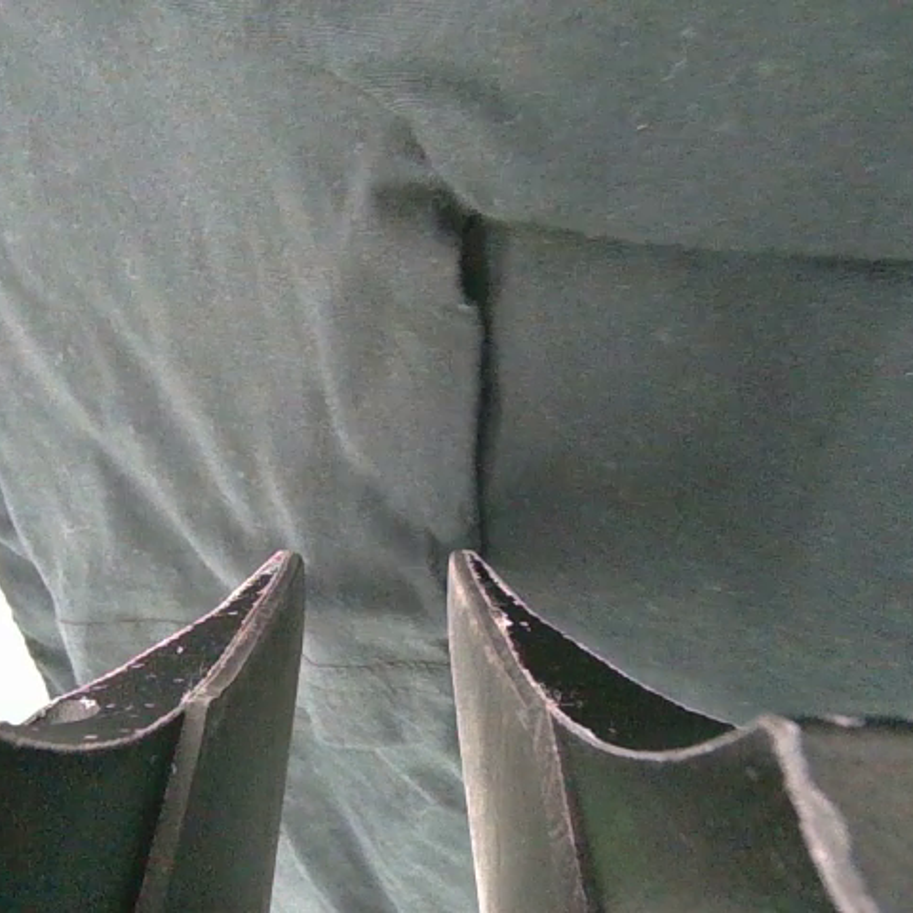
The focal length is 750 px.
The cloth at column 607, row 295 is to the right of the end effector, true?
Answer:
Yes
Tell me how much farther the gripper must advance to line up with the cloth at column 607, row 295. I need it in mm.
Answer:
10 mm
